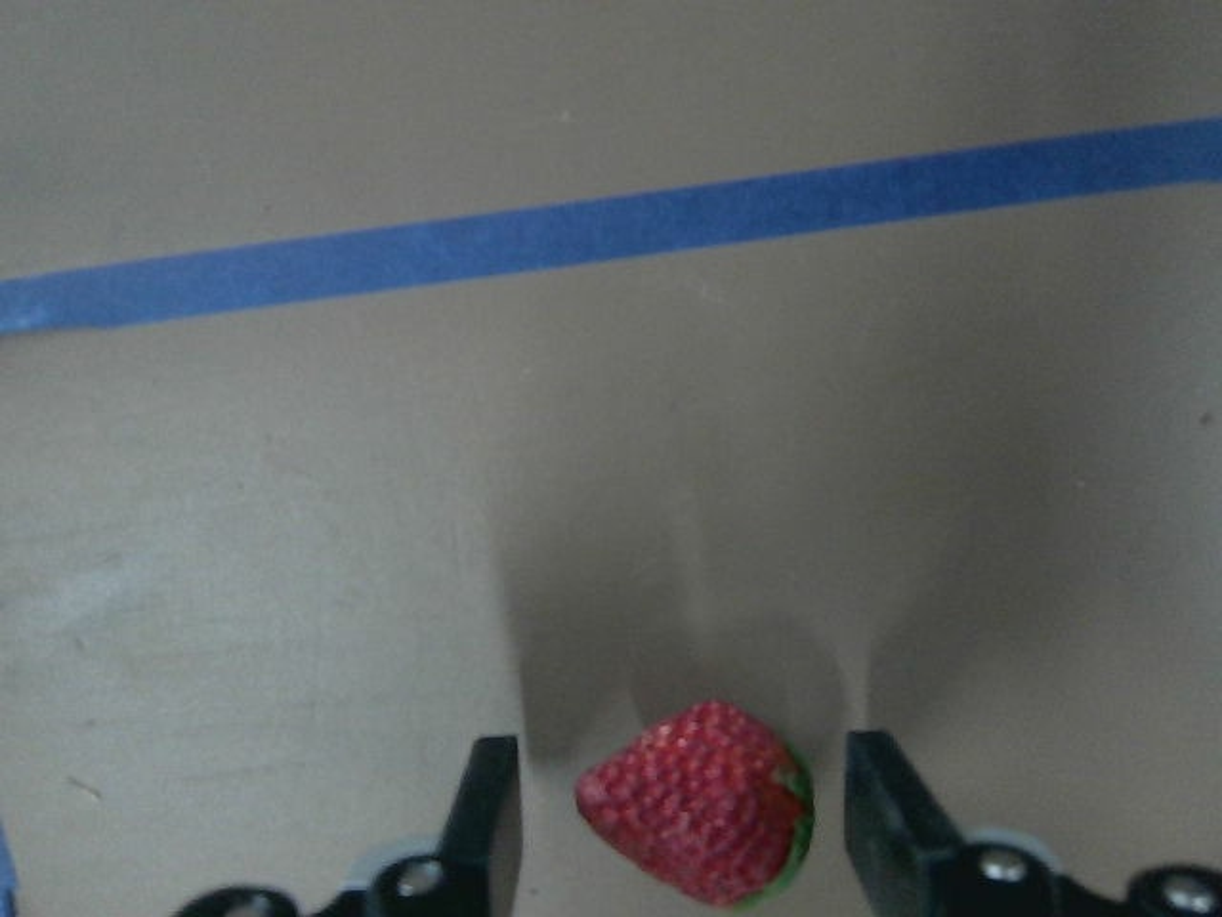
Any idea how wide the strawberry is? Best guess: 34mm.
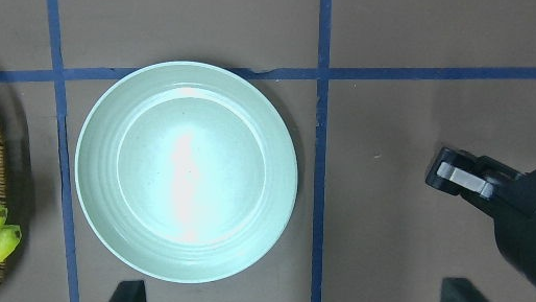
Any idea how wide the plate is? Best guess: 195mm.
